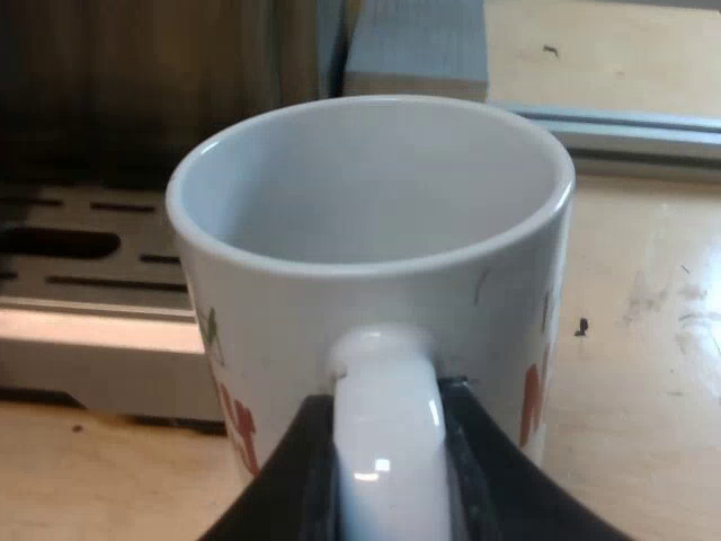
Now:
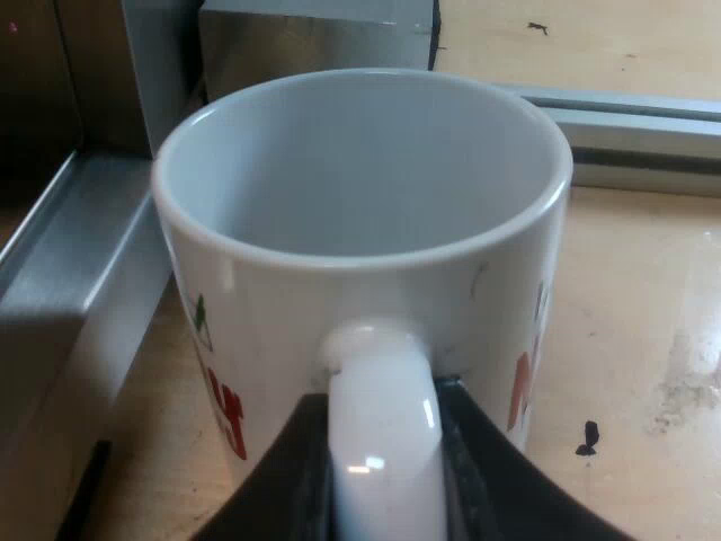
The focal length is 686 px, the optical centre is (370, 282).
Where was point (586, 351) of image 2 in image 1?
[582, 279]
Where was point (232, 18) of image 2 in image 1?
[364, 73]
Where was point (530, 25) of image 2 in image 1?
[544, 48]
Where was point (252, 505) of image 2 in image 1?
on the gripper
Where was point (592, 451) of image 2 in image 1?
[583, 334]
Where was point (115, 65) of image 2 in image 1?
hidden
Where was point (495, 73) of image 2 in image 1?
[519, 89]
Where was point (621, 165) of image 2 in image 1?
[608, 159]
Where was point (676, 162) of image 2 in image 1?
[645, 157]
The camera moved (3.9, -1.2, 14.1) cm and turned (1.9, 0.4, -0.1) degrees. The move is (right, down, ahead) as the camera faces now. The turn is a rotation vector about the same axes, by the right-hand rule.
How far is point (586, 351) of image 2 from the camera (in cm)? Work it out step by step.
In image 1: (582, 279)
Lens distortion: small
With the camera's turn undone = (582, 279) rotated by (-1.9, -0.4, 0.1) degrees = (577, 302)
Shift in y = 302 − 351 = -49 px
Pixels from centre = 302 − 282 = 20 px
Depth = (focal length × move down − pixels from centre × move ahead) ÷ shift = (686 × (-1.2) − 20 × 14.1) ÷ (-49) = (-823.2 − 282) ÷ (-49) = -1105.2 ÷ (-49) = 22.6 cm
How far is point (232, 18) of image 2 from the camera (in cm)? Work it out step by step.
In image 1: (364, 73)
Lens distortion: small
With the camera's turn undone = (364, 73) rotated by (-1.9, -0.4, 0.1) degrees = (360, 98)
Shift in x = 360 − 232 = 128 px
Pixels from centre = 360 − 370 = -10 px
Depth = (focal length × move right − pixels from centre × move ahead) ÷ shift = (686 × 3.9 − (-10) × 14.1) ÷ 128 = (2675.4 − (-141)) ÷ 128 = 2816.4 ÷ 128 = 22.0 cm
